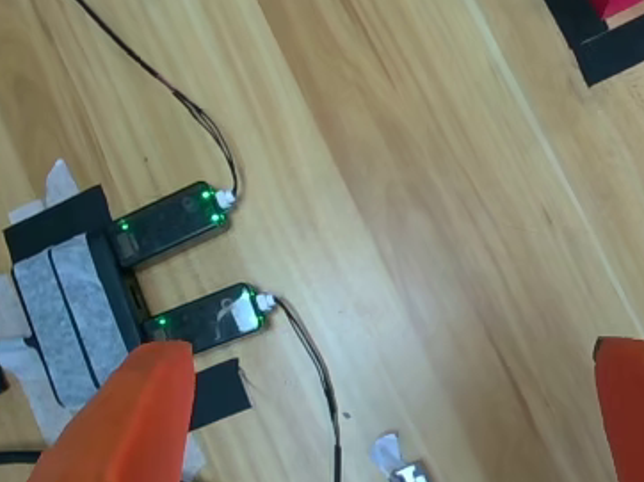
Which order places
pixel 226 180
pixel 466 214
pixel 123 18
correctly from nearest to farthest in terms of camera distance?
pixel 466 214 → pixel 226 180 → pixel 123 18

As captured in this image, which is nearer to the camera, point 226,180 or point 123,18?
point 226,180

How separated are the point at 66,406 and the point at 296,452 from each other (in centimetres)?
10.9

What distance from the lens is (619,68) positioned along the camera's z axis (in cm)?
31.9

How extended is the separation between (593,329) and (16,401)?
0.279m

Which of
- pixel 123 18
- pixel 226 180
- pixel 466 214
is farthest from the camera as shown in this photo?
pixel 123 18

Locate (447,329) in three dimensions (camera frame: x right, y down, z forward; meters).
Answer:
(0.058, 0.041, 0.315)

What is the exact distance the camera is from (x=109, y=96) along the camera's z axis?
0.363 metres

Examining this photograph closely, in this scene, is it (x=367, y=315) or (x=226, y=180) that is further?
(x=226, y=180)

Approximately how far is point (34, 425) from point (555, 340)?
9.99 inches

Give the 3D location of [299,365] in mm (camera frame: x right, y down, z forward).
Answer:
(-10, 58, 324)

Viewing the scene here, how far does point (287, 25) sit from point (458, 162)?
0.350 ft

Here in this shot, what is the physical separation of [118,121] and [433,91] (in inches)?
6.10

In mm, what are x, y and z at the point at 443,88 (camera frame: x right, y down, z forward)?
(57, -71, 333)

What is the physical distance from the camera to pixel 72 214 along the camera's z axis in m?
0.355

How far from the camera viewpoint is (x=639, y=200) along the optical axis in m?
0.308

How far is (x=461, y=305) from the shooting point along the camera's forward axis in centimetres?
31.5

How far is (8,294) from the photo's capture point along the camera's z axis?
14.00 inches

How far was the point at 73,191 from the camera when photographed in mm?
358

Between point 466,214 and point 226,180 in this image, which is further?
point 226,180

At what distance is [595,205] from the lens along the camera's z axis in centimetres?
31.2

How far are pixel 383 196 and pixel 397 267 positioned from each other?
0.112 feet

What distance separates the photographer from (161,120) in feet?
1.167
